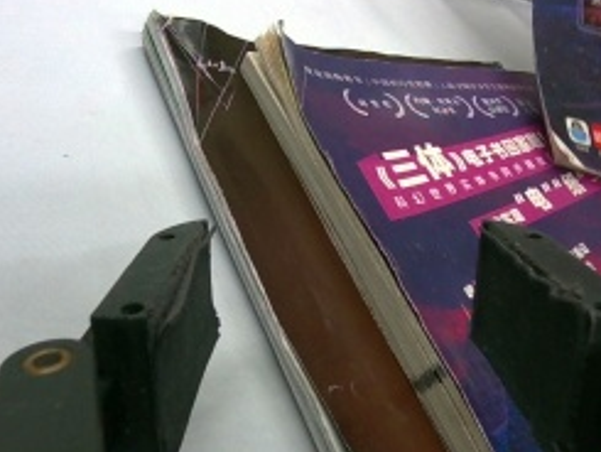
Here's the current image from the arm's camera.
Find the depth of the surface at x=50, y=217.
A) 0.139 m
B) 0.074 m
A
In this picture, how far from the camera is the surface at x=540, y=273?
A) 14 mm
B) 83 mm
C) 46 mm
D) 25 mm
B
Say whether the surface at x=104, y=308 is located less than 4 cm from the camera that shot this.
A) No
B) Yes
A
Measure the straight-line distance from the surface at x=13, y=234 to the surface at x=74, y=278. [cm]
1.9 cm
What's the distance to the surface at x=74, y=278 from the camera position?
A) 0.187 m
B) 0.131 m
B
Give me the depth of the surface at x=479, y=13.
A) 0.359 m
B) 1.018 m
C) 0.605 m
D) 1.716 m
A
